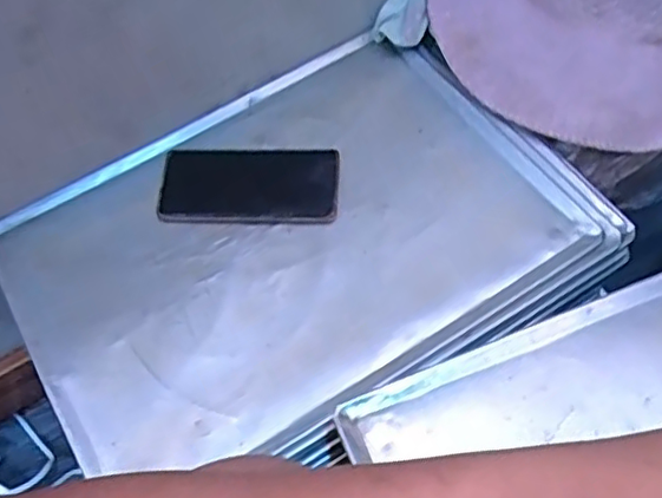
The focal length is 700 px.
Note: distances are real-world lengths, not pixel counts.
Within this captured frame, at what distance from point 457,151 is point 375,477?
40.5 centimetres

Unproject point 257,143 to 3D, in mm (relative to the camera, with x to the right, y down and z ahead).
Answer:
(-69, -99, 654)

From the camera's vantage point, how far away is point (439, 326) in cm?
55.5

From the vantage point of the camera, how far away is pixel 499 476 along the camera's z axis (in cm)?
26.2

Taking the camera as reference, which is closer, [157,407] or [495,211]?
[157,407]

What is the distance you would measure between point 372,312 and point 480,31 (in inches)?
11.30

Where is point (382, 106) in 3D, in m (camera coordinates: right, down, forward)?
(0.049, -0.134, 0.656)

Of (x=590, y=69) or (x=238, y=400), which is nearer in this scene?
(x=238, y=400)

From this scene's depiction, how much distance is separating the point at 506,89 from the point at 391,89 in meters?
0.11

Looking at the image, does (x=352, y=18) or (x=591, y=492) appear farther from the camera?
(x=352, y=18)

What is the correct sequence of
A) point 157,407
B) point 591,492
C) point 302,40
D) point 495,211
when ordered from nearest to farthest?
point 591,492, point 157,407, point 495,211, point 302,40

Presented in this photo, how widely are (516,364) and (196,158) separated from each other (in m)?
0.35

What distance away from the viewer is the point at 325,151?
2.098 ft

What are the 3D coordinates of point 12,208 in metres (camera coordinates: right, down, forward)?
(-0.298, -0.038, 0.648)

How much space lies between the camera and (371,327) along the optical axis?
1.832ft

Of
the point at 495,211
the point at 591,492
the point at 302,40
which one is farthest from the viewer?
the point at 302,40

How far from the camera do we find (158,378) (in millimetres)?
545

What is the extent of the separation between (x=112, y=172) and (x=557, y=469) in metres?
0.52

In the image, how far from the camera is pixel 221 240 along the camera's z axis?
613mm

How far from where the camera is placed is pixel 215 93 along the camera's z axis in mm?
678

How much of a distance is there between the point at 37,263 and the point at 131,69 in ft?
0.63

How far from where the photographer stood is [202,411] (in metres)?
0.53

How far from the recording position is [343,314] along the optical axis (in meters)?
0.56
